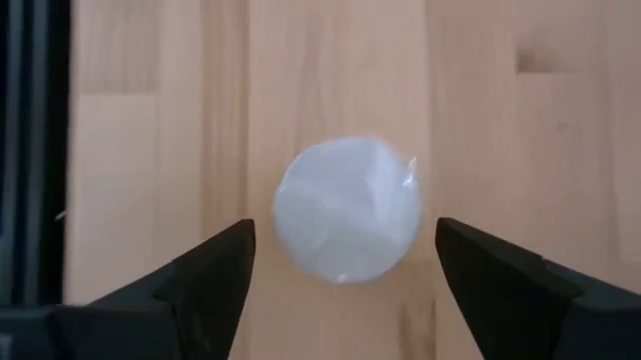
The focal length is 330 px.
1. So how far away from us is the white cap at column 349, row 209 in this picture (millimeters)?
The white cap at column 349, row 209 sits about 92 mm away.
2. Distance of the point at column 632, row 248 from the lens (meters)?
That's 0.161 m.
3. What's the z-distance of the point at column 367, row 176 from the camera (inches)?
3.7 in or so.
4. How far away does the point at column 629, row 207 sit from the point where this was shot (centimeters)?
It's about 16.3 cm away.
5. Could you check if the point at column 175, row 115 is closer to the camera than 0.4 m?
yes
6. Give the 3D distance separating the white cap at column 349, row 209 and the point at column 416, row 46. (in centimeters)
Approximately 11.6 cm.
